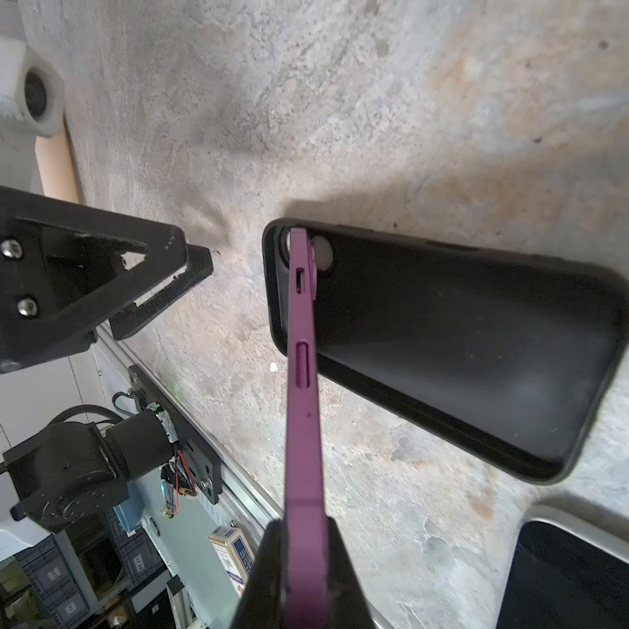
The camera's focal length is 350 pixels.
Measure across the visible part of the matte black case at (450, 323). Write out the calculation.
Actual size ≈ 15.6 cm
Edge pixels: (262, 240), (603, 391)
Apparent size = √((603 − 262)² + (391 − 240)²) = 373 px
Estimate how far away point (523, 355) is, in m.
0.120
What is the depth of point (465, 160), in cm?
11.7
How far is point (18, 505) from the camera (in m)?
0.306
